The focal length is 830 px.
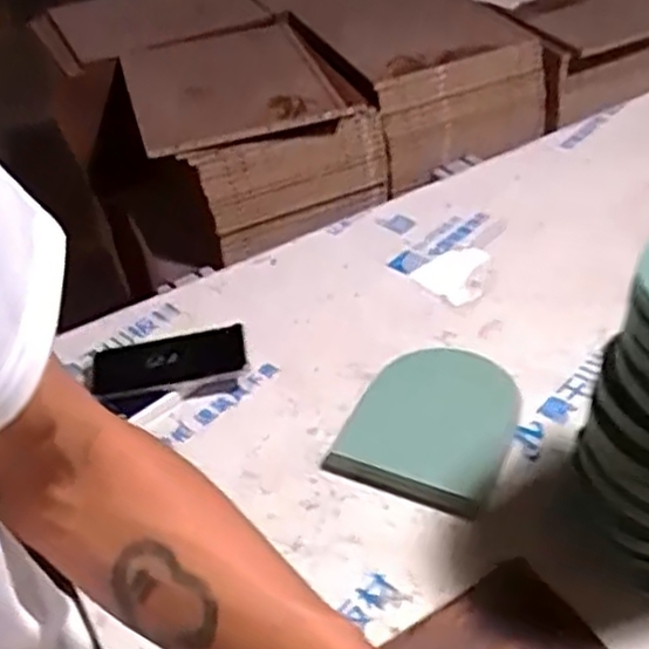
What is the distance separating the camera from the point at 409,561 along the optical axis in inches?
27.15

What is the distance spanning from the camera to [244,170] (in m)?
1.359

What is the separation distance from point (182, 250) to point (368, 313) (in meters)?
0.723

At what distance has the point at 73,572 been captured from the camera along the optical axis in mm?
416

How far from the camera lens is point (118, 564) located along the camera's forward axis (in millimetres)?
403

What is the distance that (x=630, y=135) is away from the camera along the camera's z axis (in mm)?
1081

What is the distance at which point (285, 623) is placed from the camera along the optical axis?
390 mm

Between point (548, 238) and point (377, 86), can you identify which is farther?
point (377, 86)

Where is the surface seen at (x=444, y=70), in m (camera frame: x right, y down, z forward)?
(0.201, -0.425, 1.390)

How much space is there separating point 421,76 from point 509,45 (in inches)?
5.80

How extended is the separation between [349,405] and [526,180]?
41.3cm

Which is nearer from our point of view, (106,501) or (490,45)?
(106,501)

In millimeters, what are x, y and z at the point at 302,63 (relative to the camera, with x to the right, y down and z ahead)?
(-38, -462, 1464)

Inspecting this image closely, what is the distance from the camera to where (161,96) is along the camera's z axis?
1572 millimetres

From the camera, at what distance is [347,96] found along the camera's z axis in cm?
132.1

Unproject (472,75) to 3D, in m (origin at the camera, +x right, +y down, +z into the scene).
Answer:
(0.252, -0.424, 1.413)

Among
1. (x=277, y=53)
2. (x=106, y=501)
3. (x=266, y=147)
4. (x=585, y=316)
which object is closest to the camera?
(x=106, y=501)

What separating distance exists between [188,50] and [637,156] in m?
0.972

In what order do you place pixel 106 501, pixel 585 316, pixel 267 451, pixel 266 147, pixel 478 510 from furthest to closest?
pixel 266 147, pixel 585 316, pixel 267 451, pixel 478 510, pixel 106 501

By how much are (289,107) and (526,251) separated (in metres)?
0.518

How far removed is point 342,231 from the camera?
3.296 ft

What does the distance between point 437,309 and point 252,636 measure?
56.9 cm

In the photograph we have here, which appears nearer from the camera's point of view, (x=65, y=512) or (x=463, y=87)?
(x=65, y=512)
